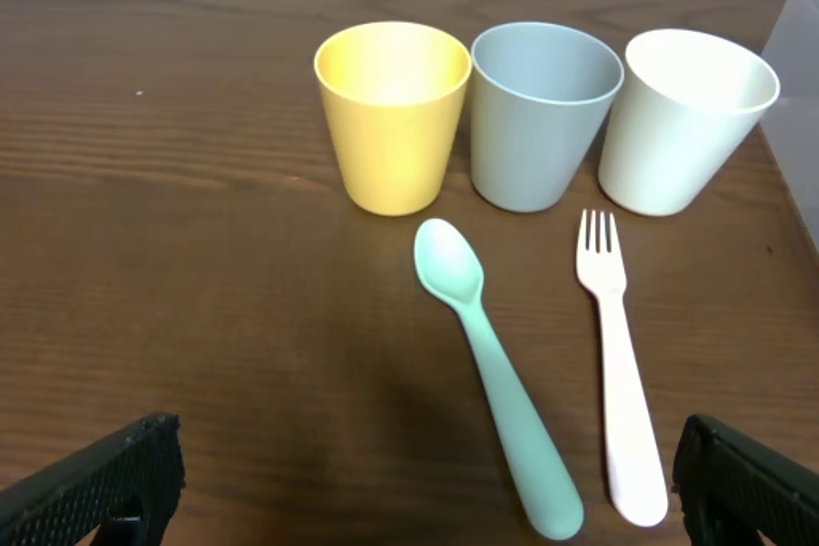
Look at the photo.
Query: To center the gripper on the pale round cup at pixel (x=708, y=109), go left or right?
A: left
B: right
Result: B
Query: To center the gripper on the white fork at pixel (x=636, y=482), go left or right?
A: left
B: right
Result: B
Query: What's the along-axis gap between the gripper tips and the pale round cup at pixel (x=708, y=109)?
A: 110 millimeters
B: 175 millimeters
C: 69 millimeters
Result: B
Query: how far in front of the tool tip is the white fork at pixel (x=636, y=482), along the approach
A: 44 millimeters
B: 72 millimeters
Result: B
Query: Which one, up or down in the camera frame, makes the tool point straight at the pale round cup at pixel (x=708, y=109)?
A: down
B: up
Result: B
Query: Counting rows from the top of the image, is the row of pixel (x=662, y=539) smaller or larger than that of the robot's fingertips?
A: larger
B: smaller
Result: A
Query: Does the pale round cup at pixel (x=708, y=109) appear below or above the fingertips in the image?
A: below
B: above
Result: B
